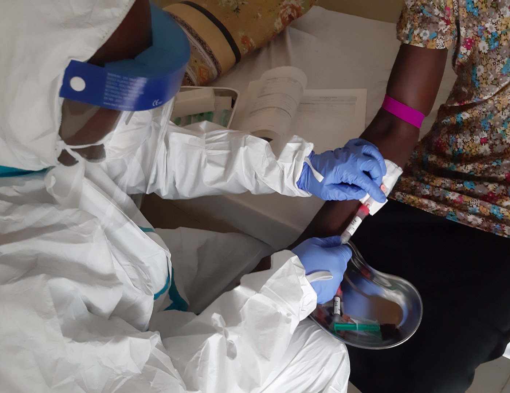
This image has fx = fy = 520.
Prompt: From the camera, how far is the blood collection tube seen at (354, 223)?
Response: 31.0 in.

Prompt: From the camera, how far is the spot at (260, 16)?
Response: 45.4 in.

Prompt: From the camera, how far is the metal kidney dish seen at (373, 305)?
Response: 30.5 in.

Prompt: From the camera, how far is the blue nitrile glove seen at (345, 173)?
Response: 29.9 in.

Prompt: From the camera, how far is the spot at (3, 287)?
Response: 21.1 in.

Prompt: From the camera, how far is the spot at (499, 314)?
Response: 29.2 in.

